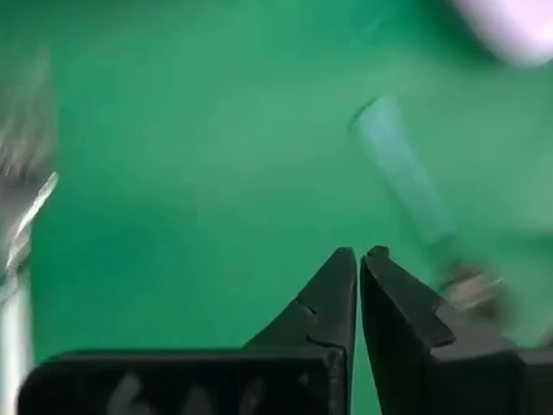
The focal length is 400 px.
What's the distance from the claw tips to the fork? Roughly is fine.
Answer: 6 inches
